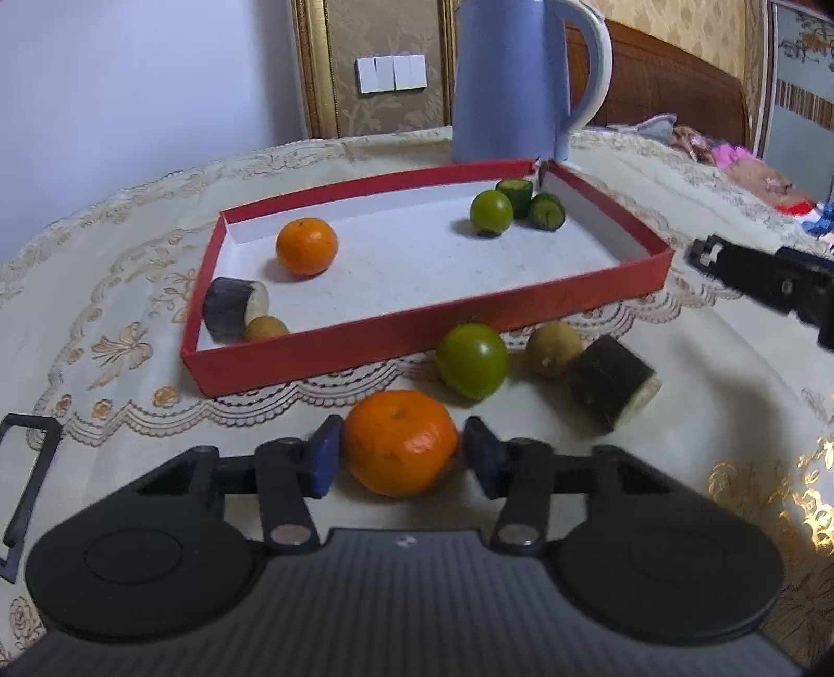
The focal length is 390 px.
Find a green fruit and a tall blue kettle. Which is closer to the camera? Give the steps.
Green fruit: pixel (473, 360), depth ≈ 17.1 cm
Tall blue kettle: pixel (511, 109), depth ≈ 37.0 cm
Depths: 17.1 < 37.0
Answer: green fruit
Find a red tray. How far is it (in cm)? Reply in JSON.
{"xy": [412, 271], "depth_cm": 26.7}
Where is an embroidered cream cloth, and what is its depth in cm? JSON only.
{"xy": [140, 236], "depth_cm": 37.6}
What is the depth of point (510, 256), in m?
0.28
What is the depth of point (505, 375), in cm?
17.7
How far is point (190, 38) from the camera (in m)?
0.61
